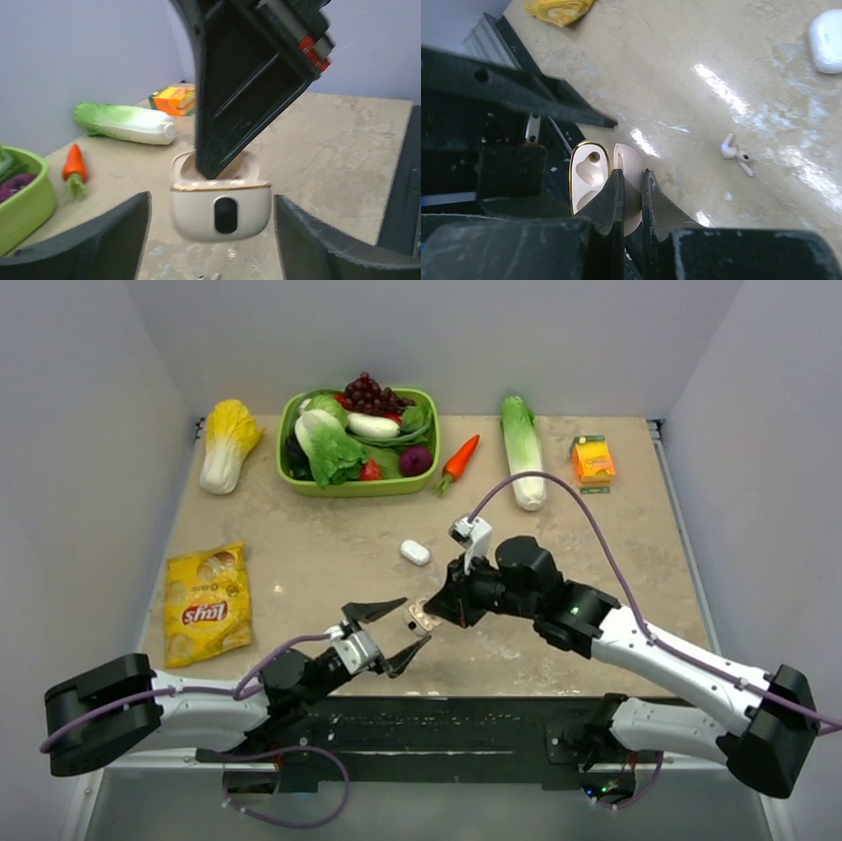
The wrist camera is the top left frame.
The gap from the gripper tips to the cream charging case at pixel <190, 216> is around 2.1 cm.
